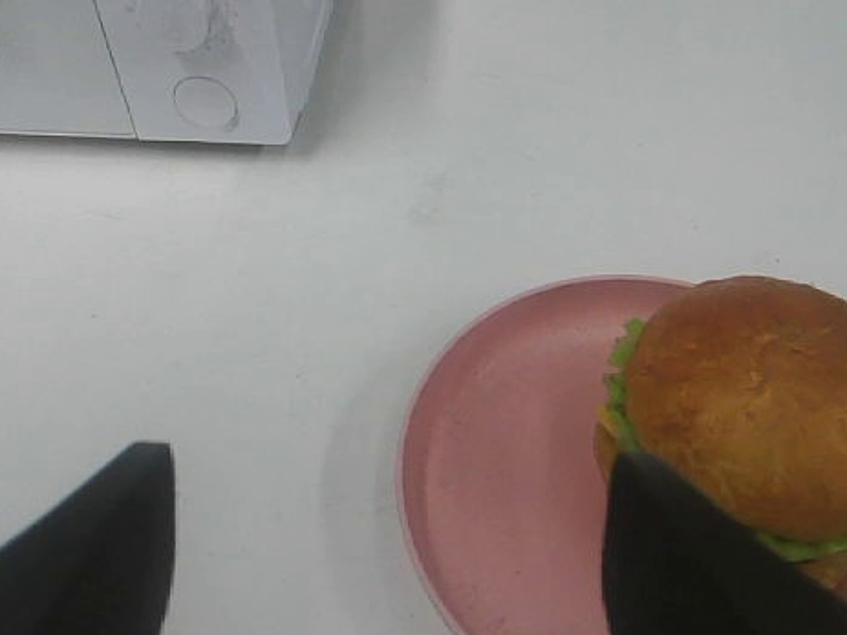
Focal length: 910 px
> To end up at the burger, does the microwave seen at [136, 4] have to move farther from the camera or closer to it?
closer
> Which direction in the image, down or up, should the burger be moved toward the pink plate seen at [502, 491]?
down
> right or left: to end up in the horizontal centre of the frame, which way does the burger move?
left
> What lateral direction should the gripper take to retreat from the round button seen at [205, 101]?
right
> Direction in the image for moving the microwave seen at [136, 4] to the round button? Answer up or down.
down
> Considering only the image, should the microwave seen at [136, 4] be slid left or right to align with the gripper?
right
